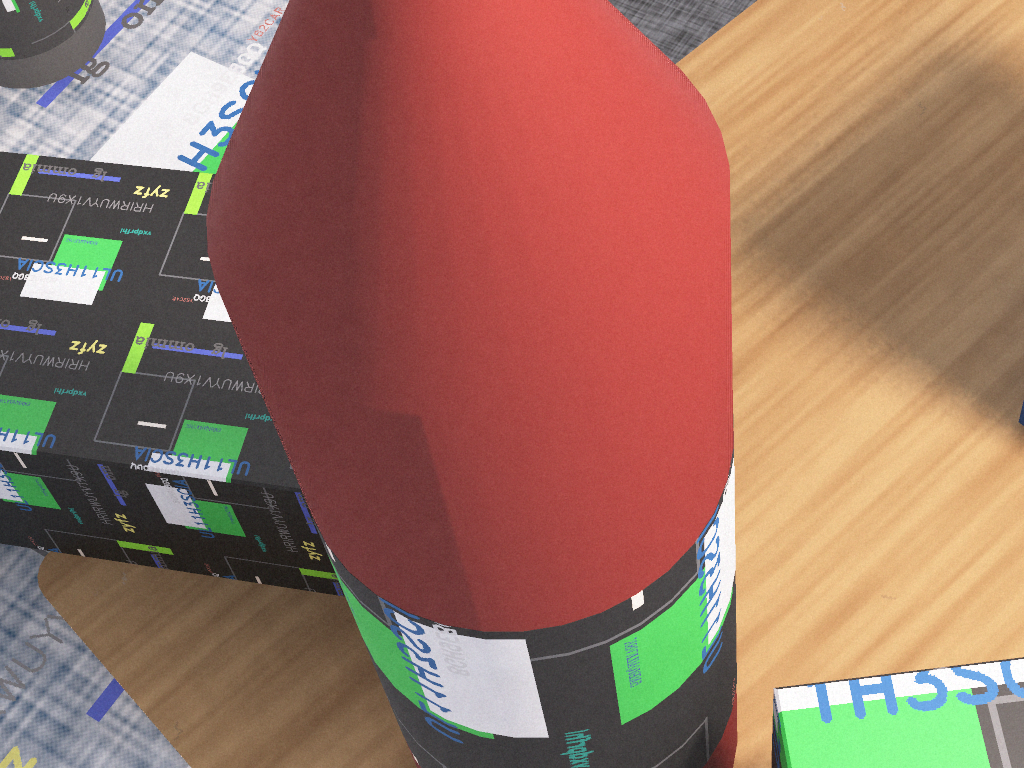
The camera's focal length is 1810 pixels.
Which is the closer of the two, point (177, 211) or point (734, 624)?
point (734, 624)
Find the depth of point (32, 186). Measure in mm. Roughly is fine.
roughly 541 mm
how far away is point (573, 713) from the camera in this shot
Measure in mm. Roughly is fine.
roughly 376 mm
